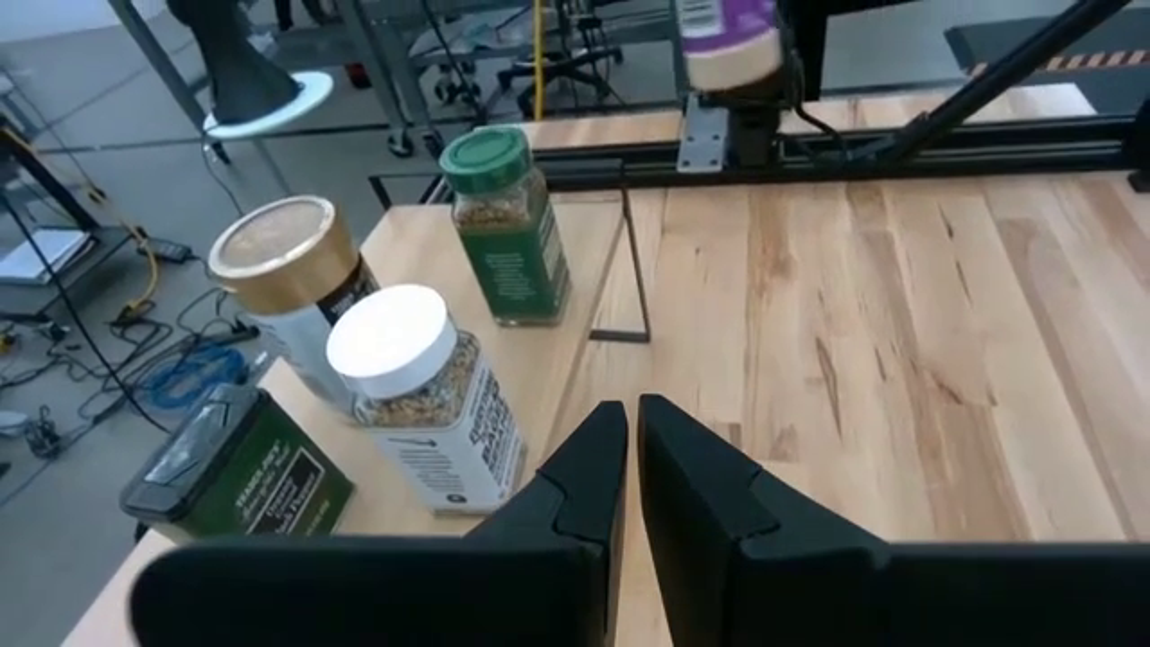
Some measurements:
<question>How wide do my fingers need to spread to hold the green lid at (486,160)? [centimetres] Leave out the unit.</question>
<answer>4</answer>
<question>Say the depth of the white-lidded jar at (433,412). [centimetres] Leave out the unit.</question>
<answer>21</answer>
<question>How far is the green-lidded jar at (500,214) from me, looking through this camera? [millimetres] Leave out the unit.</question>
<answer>291</answer>
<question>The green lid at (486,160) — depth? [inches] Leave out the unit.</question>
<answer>11</answer>
